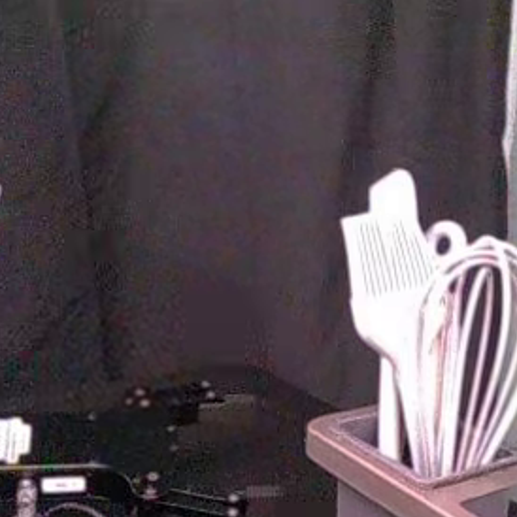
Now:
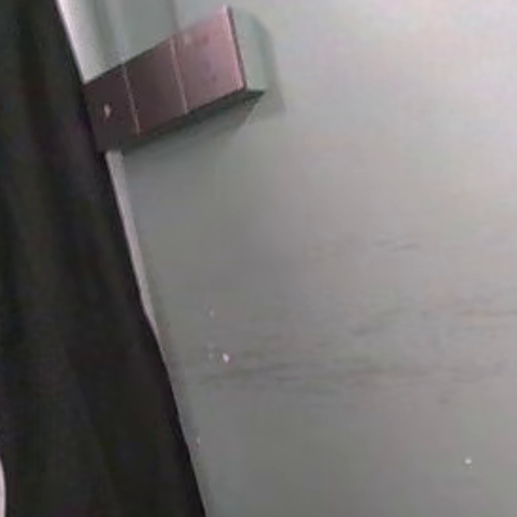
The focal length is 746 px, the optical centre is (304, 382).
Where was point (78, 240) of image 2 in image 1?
[456, 51]
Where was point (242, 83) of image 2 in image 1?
out of view
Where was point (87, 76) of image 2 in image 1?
out of view
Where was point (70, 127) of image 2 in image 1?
out of view
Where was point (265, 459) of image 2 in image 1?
out of view
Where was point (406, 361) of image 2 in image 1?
out of view
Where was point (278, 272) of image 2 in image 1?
out of view
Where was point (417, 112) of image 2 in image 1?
out of view
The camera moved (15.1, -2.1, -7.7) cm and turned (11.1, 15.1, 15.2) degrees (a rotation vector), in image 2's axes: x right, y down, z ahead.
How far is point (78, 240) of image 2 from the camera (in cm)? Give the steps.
Match in image 1: (456, 51)
Lens distortion: small
Without the rotation = (456, 51) rotated by (-11.1, -15.1, -15.2) degrees = (188, 212)
Disparity in x = 188 - 78 = 110 px
Pixels from centre = 188 - 304 = -116 px
Depth = (focal length * move right - pixels from centre * move ahead) / disparity = (746 * 15.1 - (-116) * (-7.7)) / 110 = (11264.6 - 893.2) / 110 = 10371.4 / 110 = 94.3 cm
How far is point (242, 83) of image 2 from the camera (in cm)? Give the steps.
Match in image 1: out of view, so can't triangulate
Estimated depth ≈ 77.2 cm
